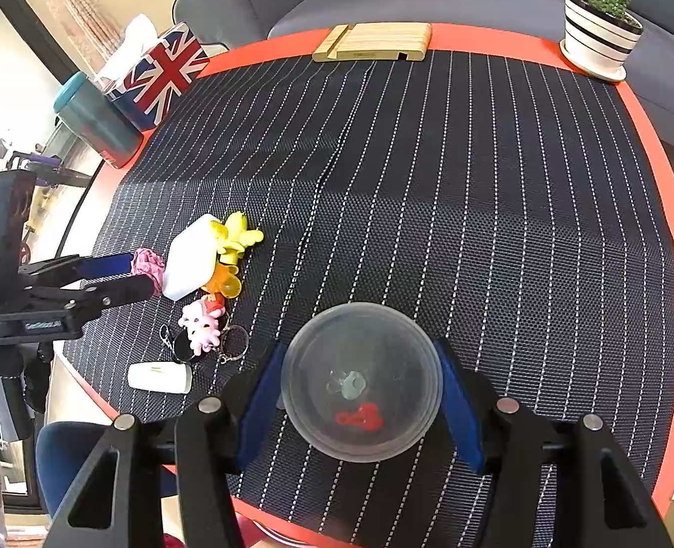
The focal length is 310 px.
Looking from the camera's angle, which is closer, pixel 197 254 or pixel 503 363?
pixel 503 363

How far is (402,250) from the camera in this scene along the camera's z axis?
188mm

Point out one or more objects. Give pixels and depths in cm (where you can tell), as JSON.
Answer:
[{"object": "clear plastic cup", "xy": [361, 331]}, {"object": "pink paper", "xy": [149, 261], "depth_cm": 21.3}]

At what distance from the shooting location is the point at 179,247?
0.720 ft

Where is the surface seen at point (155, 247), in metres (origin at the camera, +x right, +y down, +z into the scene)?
(-0.173, -0.024, 0.256)

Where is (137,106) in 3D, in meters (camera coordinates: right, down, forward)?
(-0.284, -0.230, 0.315)

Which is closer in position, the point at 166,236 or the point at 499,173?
the point at 499,173

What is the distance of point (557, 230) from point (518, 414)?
15.0cm

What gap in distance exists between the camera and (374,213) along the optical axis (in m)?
0.20

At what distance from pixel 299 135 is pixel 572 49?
32.2 centimetres

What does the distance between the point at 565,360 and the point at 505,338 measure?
0.04 meters

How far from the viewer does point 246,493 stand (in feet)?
0.51

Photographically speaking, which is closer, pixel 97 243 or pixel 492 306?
pixel 492 306

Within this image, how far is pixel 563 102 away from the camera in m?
0.20

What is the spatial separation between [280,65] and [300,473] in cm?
41.8

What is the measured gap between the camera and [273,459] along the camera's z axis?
0.16 metres

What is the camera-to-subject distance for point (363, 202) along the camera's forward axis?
0.20 m

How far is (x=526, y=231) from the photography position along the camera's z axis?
0.17 meters
